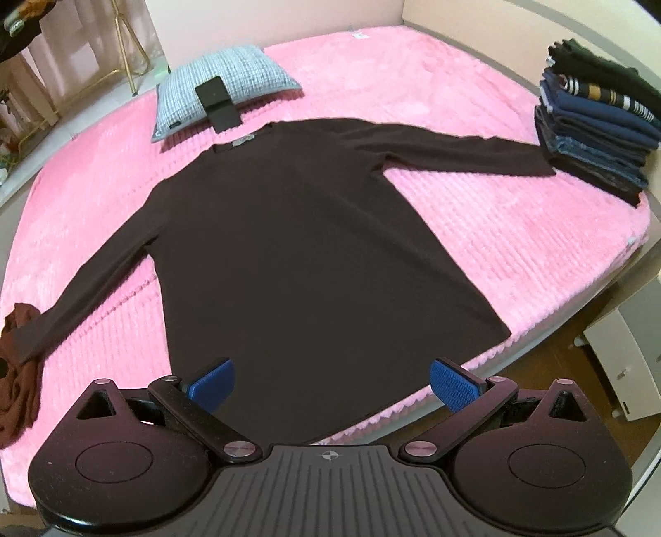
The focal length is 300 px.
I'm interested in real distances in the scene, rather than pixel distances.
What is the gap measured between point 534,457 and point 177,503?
7.1 cm

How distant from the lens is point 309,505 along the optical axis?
0.142ft

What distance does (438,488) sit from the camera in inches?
1.79

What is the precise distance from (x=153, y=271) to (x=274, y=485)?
55.0 centimetres

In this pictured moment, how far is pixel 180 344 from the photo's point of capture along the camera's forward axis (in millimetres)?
436

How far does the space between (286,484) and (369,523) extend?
1.7 centimetres

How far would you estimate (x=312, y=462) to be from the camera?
0.055m

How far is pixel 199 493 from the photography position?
0.145ft

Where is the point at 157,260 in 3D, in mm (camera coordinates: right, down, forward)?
(-300, -49, 514)

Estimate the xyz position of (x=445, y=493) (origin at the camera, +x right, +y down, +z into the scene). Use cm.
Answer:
(2.2, 3.7, 4.4)

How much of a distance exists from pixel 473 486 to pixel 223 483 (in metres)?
0.046

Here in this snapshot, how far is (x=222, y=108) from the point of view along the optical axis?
0.678 metres

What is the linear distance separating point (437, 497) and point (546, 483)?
0.023 metres

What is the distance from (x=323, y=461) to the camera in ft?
0.182

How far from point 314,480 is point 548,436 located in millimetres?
55

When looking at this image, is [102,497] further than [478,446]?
No

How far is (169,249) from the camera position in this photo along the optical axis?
1.714 ft

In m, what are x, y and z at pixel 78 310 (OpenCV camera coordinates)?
(-0.469, 0.045, 0.467)

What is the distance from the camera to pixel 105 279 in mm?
491
